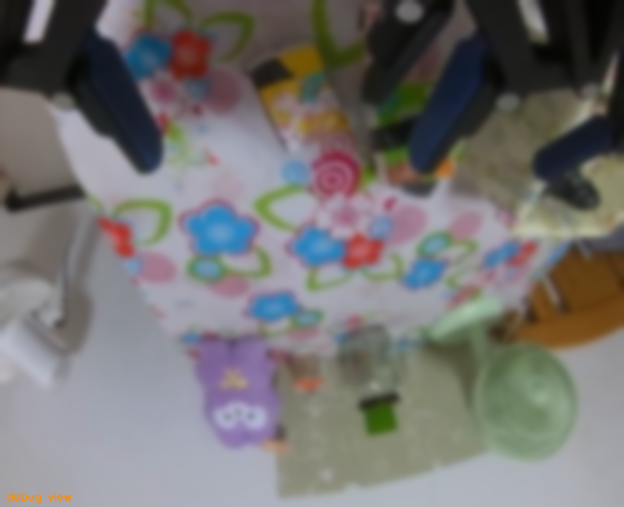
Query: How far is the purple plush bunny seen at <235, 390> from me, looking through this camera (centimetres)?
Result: Around 49.1 cm.
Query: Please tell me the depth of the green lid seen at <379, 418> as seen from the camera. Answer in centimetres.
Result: Roughly 47.4 cm from the viewpoint.
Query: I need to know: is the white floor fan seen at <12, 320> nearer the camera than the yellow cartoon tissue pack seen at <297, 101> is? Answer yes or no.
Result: No.
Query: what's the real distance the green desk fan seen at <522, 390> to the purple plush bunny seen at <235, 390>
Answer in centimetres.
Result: Just about 46.9 cm.
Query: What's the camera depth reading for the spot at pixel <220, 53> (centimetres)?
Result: I'd estimate 18.7 cm.
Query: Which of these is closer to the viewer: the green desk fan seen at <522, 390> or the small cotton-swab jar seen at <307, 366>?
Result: The green desk fan.
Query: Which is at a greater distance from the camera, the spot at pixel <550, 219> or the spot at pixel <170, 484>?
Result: The spot at pixel <170, 484> is further away.
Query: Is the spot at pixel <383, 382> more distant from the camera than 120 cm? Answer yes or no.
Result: No.
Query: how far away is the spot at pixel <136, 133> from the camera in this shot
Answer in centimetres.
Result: Roughly 8.5 cm.
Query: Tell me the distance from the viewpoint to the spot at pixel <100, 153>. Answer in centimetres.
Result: Roughly 22.5 cm.
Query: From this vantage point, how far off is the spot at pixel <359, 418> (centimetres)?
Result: Approximately 59.4 cm.
